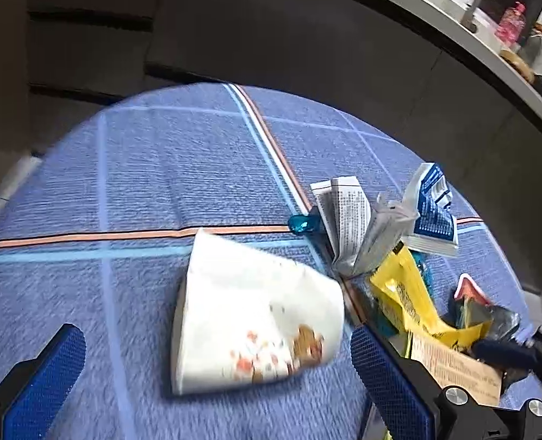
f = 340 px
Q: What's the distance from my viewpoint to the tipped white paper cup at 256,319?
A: 154 millimeters
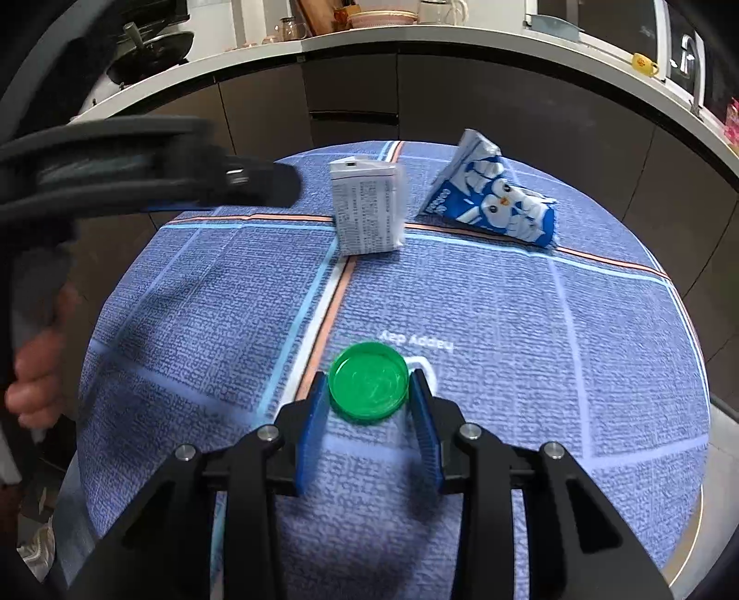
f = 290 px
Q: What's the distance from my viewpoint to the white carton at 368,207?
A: 159 millimeters
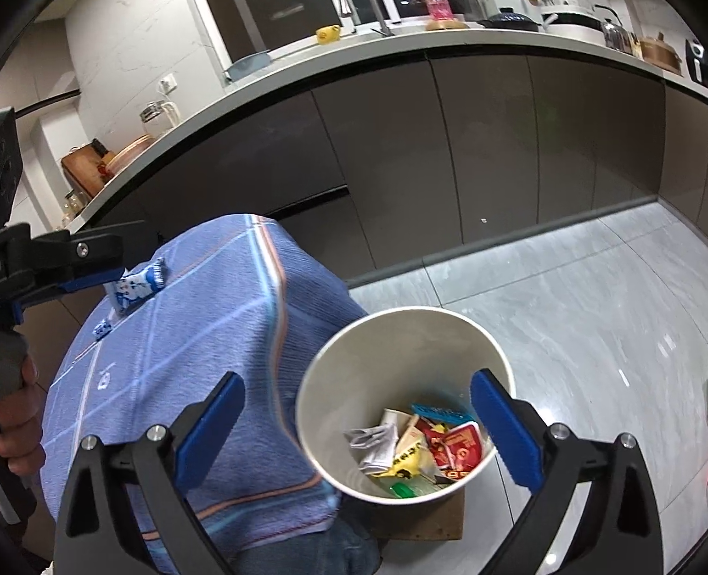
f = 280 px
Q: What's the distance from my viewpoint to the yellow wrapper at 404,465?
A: 300 millimeters
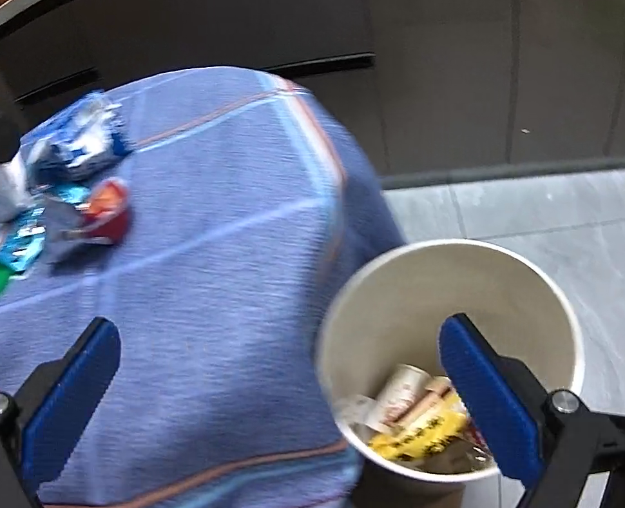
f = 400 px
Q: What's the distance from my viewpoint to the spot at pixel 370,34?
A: 737 millimeters
